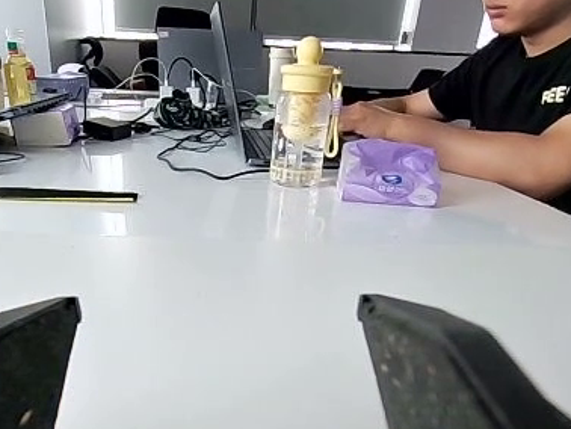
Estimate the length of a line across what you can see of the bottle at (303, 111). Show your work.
Actual size ≈ 7.3 cm
Endpoints: (276, 108), (330, 115)
Apparent size = √((330 - 276)² + (115 - 108)²) = 54 px
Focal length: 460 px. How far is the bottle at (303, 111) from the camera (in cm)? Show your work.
Distance = focal length × actual size / apparent size = 460 × 7.3 / 54 = 62.2 cm
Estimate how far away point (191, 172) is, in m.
0.682
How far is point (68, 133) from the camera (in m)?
0.816
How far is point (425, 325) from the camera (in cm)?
7.5
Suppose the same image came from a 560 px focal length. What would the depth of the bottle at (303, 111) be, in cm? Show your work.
Distance = focal length × actual size / apparent size = 560 × 7.3 / 54 = 75.7 cm
